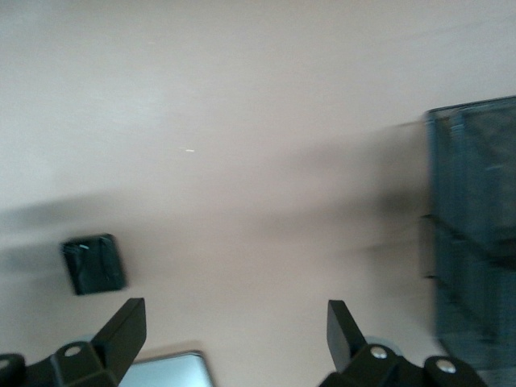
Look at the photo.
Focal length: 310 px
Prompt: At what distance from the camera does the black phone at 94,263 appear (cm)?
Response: 43.4 cm

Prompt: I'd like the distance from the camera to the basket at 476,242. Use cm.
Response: 31.7 cm

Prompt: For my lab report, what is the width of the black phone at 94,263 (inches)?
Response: 3.0 in

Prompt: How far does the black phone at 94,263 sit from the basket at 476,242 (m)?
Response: 0.470 m

